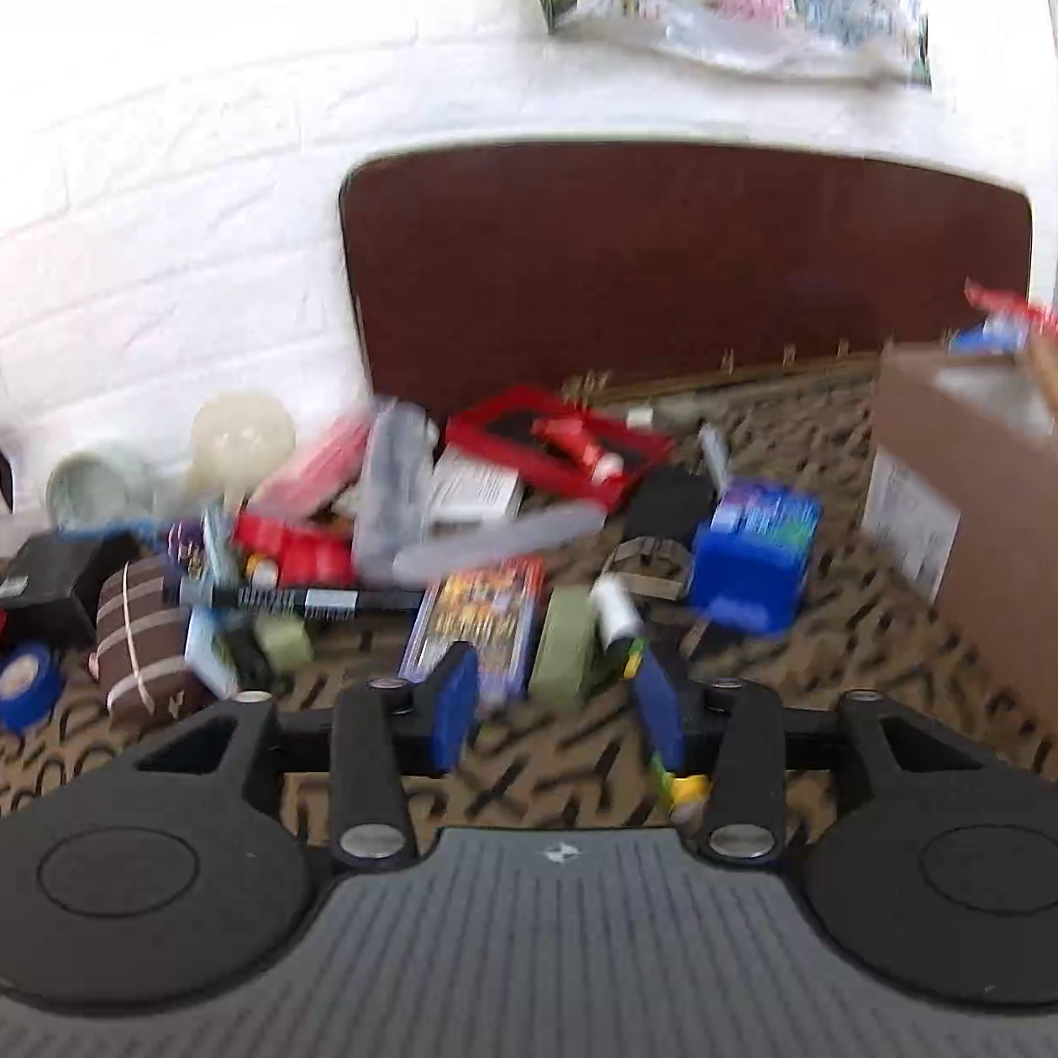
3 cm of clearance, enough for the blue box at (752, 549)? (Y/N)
N
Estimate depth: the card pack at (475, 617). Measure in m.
about 0.282 m
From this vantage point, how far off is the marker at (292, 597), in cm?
about 26.9 cm
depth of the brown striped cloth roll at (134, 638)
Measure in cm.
about 23.7 cm
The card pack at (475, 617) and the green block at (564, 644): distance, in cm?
about 4.5 cm
